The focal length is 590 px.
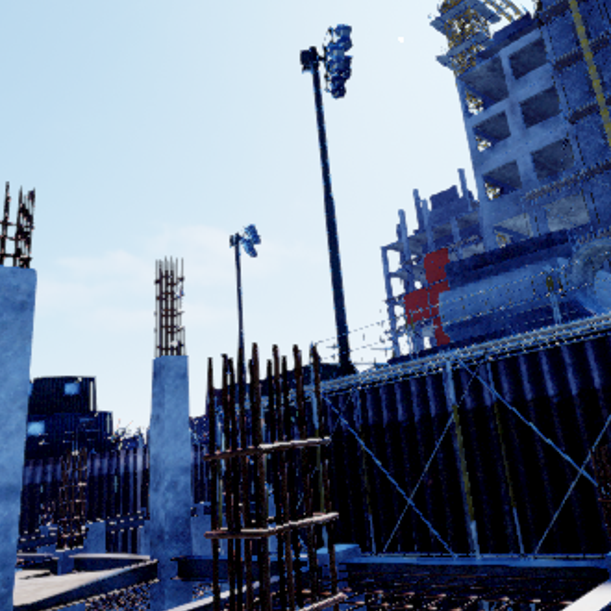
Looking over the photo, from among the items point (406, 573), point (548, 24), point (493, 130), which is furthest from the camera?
point (493, 130)

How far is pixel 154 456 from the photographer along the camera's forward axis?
14.1 meters

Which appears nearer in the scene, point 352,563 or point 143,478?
point 352,563

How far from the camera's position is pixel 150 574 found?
44.0ft

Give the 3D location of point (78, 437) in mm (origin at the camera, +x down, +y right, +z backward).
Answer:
(7740, -13403, -40248)

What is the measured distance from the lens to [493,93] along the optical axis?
45.3 m

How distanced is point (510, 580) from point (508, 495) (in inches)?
191

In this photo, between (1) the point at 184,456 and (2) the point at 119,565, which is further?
(2) the point at 119,565

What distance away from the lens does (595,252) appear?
12.0 meters

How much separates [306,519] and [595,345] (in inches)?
373

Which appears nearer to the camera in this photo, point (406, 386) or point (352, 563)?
point (352, 563)

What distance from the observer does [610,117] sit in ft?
110

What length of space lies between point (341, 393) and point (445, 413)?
3174 millimetres

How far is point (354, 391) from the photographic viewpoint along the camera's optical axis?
51.8 ft

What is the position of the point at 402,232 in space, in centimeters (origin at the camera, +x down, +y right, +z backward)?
(-999, 1338, -7767)

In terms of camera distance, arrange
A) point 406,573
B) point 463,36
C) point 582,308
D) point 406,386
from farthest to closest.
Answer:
point 463,36, point 406,386, point 582,308, point 406,573

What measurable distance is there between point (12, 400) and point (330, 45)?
51.7ft

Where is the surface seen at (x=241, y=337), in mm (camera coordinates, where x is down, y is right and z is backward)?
(1625, -3323, -35183)

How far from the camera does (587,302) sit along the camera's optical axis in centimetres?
1217

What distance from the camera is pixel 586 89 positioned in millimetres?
34932

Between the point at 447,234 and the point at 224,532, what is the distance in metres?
76.7

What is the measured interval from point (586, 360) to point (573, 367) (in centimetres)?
29

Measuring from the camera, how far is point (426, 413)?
14.1m
